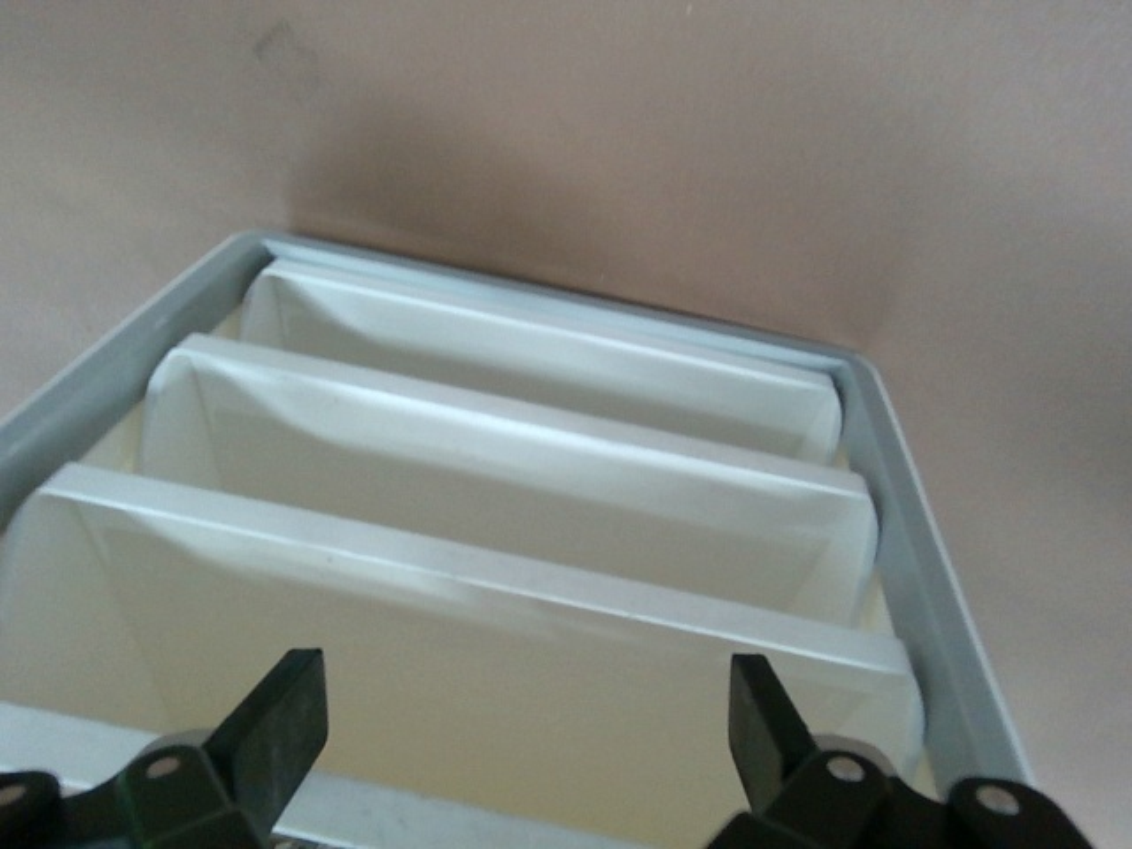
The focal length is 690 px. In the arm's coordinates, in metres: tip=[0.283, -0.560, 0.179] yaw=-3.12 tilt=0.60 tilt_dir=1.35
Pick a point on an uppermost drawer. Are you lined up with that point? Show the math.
Uppermost drawer: pixel (425, 805)
Where the gripper would land if lowered vertically: (552, 585)
Gap right in the picture ~ -0.019 m
Gap up in the picture ~ -0.013 m
Picture right, in the arm's axes = (cos(yaw), sin(yaw)) = (cos(-3.12), sin(-3.12)) = (-1.000, -0.022)
Picture up, in the arm's axes = (-sin(yaw), cos(yaw)) = (0.022, -1.000)
Move = gap right * picture right + gap up * picture up = -0.019 * (-1.000, -0.022) + (-0.013) * (0.022, -1.000) = (0.019, 0.013) m
Target = tip + move = (0.283, -0.560) + (0.019, 0.013) = (0.302, -0.547) m
Distance to move = sqrt(0.019**2 + 0.013**2) = 0.023 m
Lined up (within 0.02 m)? 0.023 >= 0.02, so no
